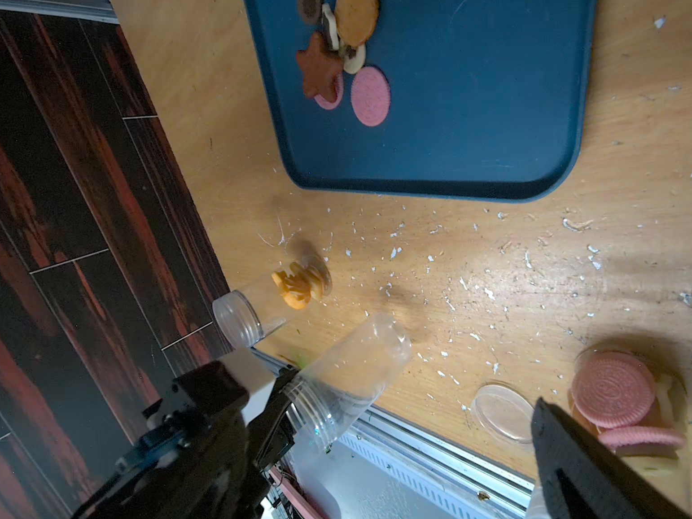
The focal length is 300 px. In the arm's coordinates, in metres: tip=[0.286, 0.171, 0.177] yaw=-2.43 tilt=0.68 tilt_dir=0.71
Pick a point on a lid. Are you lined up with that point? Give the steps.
Lid: pixel (502, 410)
Going straight down, the gripper lands at: (541, 239)
Offset right in the image ≈ 0.000 m
Offset up in the image ≈ -0.174 m
Image right, in the arm's axes = (cos(yaw), sin(yaw)) = (cos(-2.43), sin(-2.43)) = (-0.757, -0.653)
Image up, in the arm's axes = (-sin(yaw), cos(yaw)) = (0.653, -0.757)
Move = offset right × image right + offset up × image up = 0.000 × (-0.757, -0.653) + (-0.174) × (0.653, -0.757) = (-0.114, 0.132) m
Goal = tip + move = (0.286, 0.171) + (-0.114, 0.132) = (0.172, 0.303) m
Length of the move = √((-0.114)² + 0.132²) = 0.174 m
Lined up (within 0.02 m)? 0.174 ≥ 0.02, so no
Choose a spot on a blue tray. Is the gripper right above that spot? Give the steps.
Blue tray: pixel (481, 53)
Going straight down, the gripper lands at: (541, 239)
Offset right in the image ≈ -0.059 m
Offset up in the image ≈ 0.109 m
Image right, in the arm's axes = (cos(yaw), sin(yaw)) = (cos(-2.43), sin(-2.43)) = (-0.757, -0.653)
Image up, in the arm's axes = (-sin(yaw), cos(yaw)) = (0.653, -0.757)
Move = offset right × image right + offset up × image up = -0.059 × (-0.757, -0.653) + 0.109 × (0.653, -0.757) = (0.116, -0.044) m
Goal = tip + move = (0.286, 0.171) + (0.116, -0.044) = (0.402, 0.127) m
Length of the move = √(0.116² + (-0.044)²) = 0.124 m
Lined up (within 0.02 m)? 0.124 ≥ 0.02, so no
